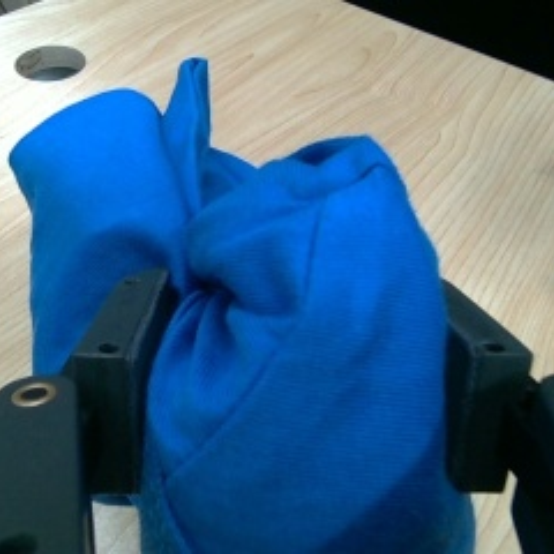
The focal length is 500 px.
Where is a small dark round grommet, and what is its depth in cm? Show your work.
Location: (51, 63)
Endpoints: (17, 63), (84, 63)
Size in pixels = 84 − 17 = 67 px
Real size ≈ 4.7 cm
Distance from the camera = focal length × real size / size in pixels = 500 × 4.7 / 67 = 35.1 cm
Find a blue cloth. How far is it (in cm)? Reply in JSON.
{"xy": [296, 430], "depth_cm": 6.8}
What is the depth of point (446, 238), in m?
0.273
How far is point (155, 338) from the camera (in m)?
0.084
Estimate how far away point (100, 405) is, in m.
0.072
